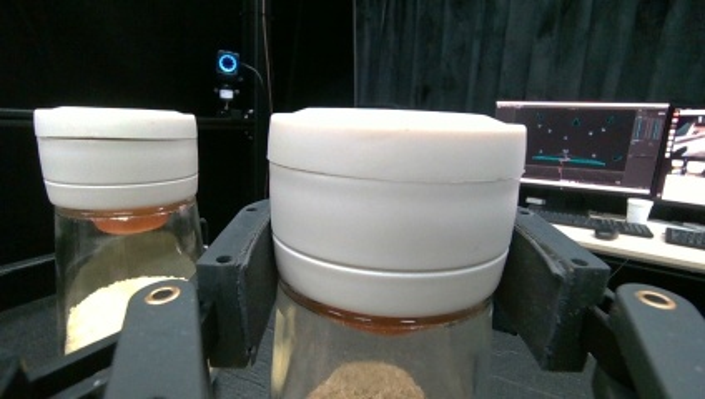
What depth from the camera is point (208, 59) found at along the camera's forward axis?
1108 mm

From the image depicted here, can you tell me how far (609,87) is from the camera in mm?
1451

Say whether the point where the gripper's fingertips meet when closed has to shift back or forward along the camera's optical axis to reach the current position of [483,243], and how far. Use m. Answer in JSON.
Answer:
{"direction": "back", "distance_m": 0.041}

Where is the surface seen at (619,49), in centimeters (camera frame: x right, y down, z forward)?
(106.5, -59.8, 142.7)

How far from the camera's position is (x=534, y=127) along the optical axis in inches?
56.94

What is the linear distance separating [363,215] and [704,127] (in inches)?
64.88

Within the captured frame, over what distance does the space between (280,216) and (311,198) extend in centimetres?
1.2

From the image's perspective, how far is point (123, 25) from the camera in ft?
2.974

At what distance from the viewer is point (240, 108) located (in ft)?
3.963

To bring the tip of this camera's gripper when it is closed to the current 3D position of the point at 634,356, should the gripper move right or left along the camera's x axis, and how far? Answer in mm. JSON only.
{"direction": "right", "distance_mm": 35}

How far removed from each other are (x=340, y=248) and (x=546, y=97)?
1825 mm

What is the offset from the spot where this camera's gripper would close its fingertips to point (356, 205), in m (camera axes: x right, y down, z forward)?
(-0.008, -0.005, -0.047)

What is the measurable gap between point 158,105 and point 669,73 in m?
1.775

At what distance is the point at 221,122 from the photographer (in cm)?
114.9

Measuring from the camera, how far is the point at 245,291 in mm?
70

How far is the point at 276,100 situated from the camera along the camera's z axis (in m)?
1.266

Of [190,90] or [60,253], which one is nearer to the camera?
[60,253]

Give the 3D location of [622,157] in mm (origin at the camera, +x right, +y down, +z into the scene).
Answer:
(991, -154, 1313)

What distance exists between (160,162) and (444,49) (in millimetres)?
1947

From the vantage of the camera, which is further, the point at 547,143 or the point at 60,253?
the point at 547,143

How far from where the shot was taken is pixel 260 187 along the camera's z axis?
51.47 inches

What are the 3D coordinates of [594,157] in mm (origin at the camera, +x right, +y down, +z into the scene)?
(915, -159, 1354)

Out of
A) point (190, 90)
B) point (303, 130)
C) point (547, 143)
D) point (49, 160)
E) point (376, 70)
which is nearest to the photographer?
point (303, 130)

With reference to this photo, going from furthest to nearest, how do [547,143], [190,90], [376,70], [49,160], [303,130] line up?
1. [376,70]
2. [547,143]
3. [190,90]
4. [49,160]
5. [303,130]

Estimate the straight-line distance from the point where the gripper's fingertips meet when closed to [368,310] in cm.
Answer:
4.5

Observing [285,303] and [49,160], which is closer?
[285,303]

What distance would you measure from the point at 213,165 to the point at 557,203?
1.343 metres
